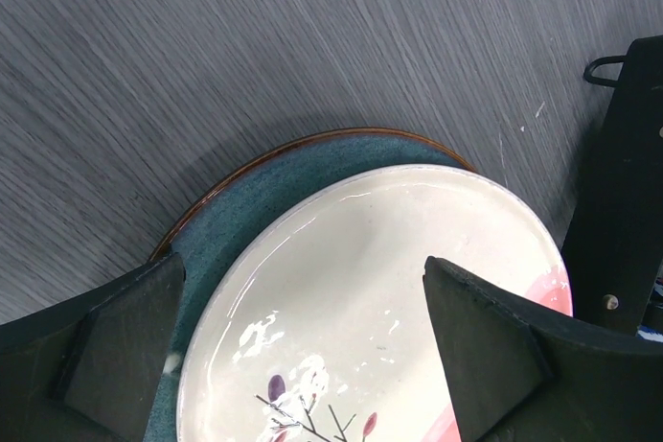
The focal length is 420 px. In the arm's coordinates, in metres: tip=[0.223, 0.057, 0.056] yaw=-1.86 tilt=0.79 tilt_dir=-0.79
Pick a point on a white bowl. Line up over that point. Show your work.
White bowl: at (313, 355)
Going straight down, the gripper lands at: (282, 251)
Gap right in the image ≈ 0.015 m
Gap up in the image ≈ -0.050 m
Image right, in the arm's axes = (cos(yaw), sin(yaw)) = (cos(-1.86), sin(-1.86)) = (-0.285, -0.958)
Image up, in the arm's axes = (-sin(yaw), cos(yaw)) = (0.958, -0.285)
Move = gap right × image right + gap up × image up = 0.015 × (-0.285, -0.958) + (-0.050) × (0.958, -0.285) = (-0.052, 0.000) m
Goal = tip + move = (0.223, 0.057) + (-0.052, 0.000) = (0.171, 0.057) m
Distance to move = √((-0.052)² + 0.000²) = 0.052 m
Already lined up (within 0.02 m)? 0.052 ≥ 0.02, so no
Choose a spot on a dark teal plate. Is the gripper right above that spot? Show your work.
Dark teal plate: at (308, 164)
Going straight down, the gripper lands at: (282, 251)
Gap right in the image ≈ 0.016 m
Gap up in the image ≈ 0.033 m
Image right, in the arm's axes = (cos(yaw), sin(yaw)) = (cos(-1.86), sin(-1.86)) = (-0.285, -0.958)
Image up, in the arm's axes = (-sin(yaw), cos(yaw)) = (0.958, -0.285)
Move = gap right × image right + gap up × image up = 0.016 × (-0.285, -0.958) + 0.033 × (0.958, -0.285) = (0.027, -0.025) m
Goal = tip + move = (0.223, 0.057) + (0.027, -0.025) = (0.250, 0.032) m
Distance to move = √(0.027² + (-0.025)²) = 0.037 m
Lined up (within 0.02 m)? 0.037 ≥ 0.02, so no
